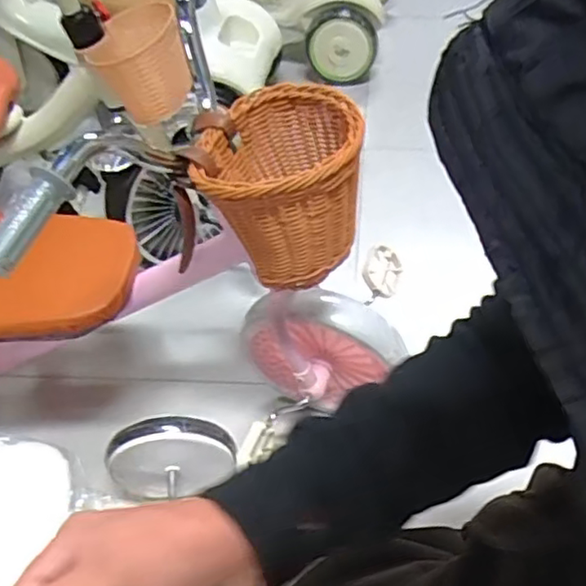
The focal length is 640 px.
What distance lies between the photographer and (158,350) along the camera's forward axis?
1.006 m

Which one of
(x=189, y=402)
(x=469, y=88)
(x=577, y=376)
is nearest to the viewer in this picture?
(x=577, y=376)

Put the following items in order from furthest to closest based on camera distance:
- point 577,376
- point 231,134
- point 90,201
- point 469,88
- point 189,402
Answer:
point 90,201 > point 189,402 > point 231,134 > point 469,88 > point 577,376

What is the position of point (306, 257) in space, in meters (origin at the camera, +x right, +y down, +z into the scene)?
(0.013, -0.032, 0.604)

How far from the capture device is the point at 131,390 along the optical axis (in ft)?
3.149

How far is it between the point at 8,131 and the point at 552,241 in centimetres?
91.5

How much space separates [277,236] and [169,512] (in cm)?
32.7

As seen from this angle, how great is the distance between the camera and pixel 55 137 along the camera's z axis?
0.952m

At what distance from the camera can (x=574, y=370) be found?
0.453 ft

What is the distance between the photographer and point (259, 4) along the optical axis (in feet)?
4.580

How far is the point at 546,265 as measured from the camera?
143 mm

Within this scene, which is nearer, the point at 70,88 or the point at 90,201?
the point at 70,88

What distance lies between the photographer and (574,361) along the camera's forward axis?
0.138 meters

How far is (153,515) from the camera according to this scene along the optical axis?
29.2 cm

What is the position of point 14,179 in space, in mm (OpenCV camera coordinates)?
(-532, -213, 1285)

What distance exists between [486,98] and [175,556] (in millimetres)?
224

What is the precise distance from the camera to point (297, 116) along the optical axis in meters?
0.661

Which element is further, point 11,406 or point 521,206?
point 11,406

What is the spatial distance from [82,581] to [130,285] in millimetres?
466

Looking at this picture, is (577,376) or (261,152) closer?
(577,376)

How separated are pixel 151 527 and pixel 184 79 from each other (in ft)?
2.429

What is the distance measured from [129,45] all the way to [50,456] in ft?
1.909

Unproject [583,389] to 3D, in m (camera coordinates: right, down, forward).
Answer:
(0.064, 0.021, 0.138)
